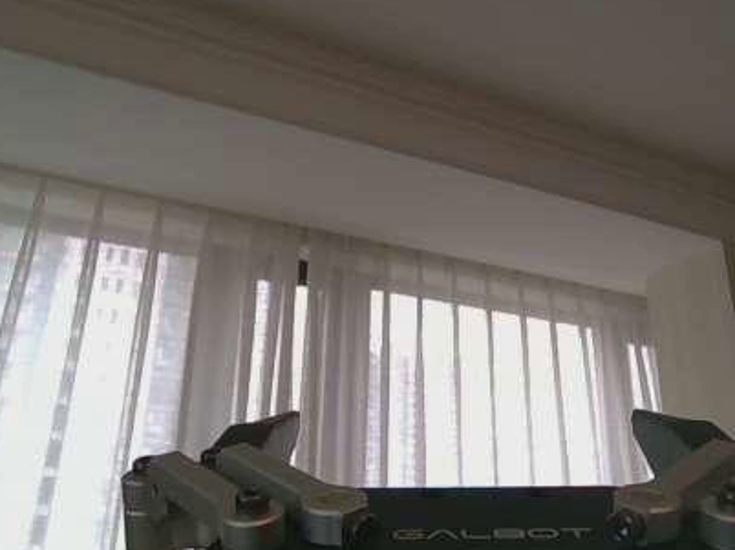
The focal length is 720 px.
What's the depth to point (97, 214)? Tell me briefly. 2.55 m, roughly.
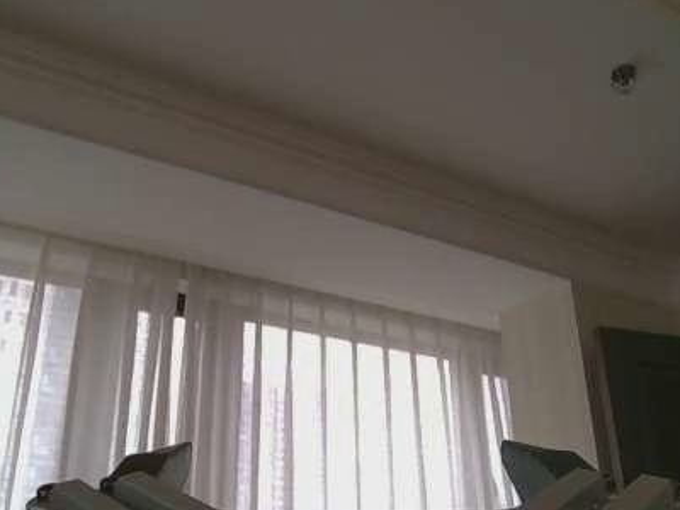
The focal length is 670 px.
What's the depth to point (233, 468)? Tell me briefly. 2.60 m, roughly.
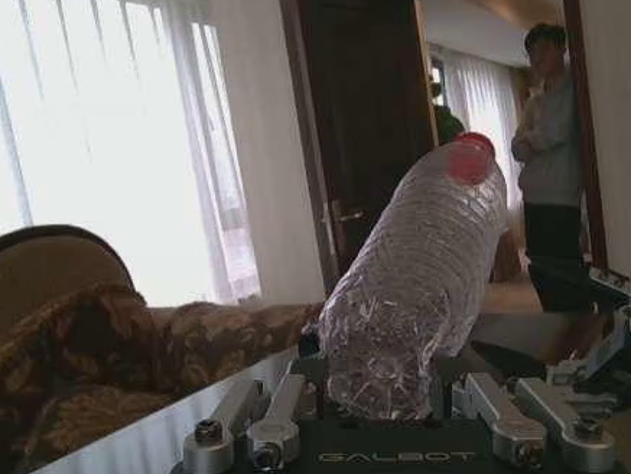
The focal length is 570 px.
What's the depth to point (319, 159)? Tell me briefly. 2.44 m, roughly.
